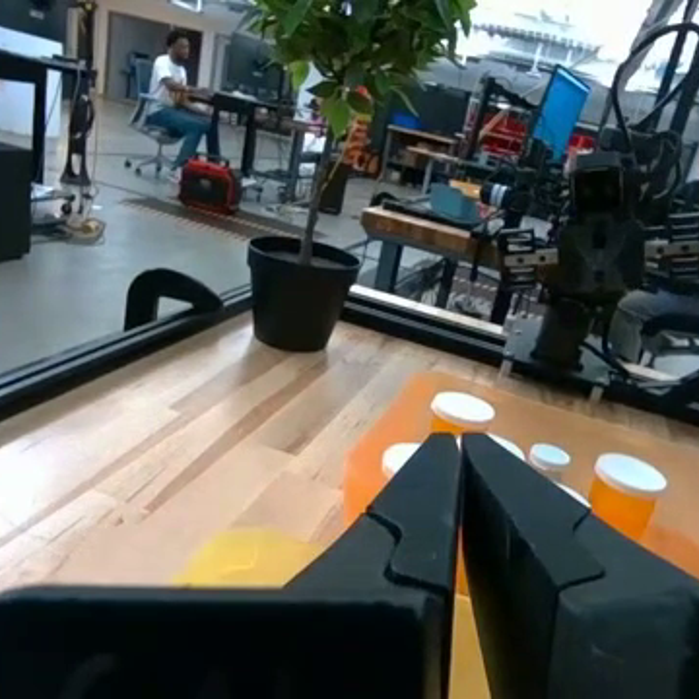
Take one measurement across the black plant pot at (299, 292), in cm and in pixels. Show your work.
Real span ≈ 9.5 cm
Opposite edges: (251, 287), (341, 303)
Apparent span = √((341 - 251)² + (303 - 287)²) = 91 px
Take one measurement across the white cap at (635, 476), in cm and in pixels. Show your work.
Real span ≈ 4.5 cm
Opposite edges: (596, 462), (665, 488)
Apparent span = √((665 - 596)² + (488 - 462)²) = 74 px
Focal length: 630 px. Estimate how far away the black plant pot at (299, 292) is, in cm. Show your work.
Distance from the camera = focal length · real span / apparent span = 630 · 9.5 / 91 = 65.8 cm
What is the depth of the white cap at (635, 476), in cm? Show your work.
Distance from the camera = focal length · real span / apparent span = 630 · 4.5 / 74 = 38.3 cm
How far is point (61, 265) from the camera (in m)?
3.52
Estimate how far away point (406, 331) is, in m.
0.80
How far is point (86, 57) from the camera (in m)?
3.96
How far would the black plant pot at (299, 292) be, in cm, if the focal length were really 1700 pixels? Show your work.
Distance from the camera = focal length · real span / apparent span = 1700 · 9.5 / 91 = 177.5 cm
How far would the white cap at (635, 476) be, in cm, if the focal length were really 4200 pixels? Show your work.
Distance from the camera = focal length · real span / apparent span = 4200 · 4.5 / 74 = 255.4 cm
